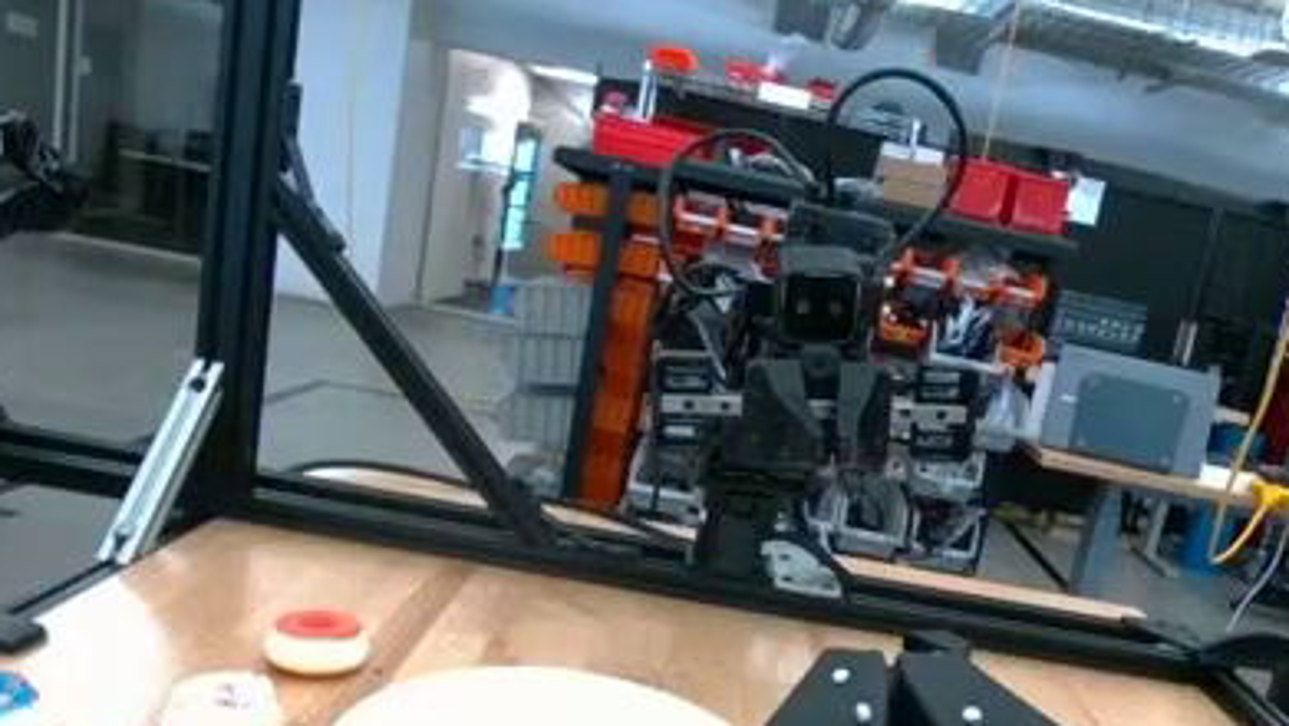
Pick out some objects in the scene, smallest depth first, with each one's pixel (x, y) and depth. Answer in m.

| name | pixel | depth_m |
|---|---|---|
| white frosted donut | [301, 641] | 0.547 |
| red frosted donut | [304, 625] | 0.565 |

